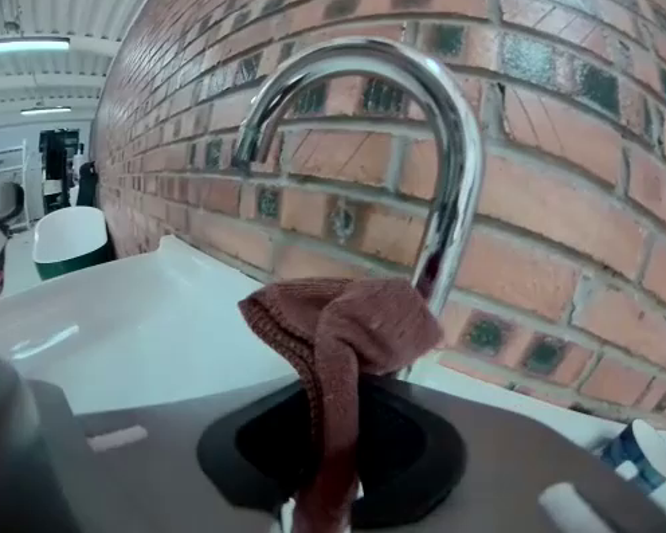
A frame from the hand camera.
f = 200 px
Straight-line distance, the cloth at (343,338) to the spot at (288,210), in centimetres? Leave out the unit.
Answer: 17.2
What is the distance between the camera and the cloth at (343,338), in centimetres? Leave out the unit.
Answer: 9.4
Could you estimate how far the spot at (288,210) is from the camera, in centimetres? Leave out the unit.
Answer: 22.4
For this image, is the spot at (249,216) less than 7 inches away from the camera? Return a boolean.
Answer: false
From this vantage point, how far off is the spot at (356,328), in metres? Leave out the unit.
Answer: 0.096
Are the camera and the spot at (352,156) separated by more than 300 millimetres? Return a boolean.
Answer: false
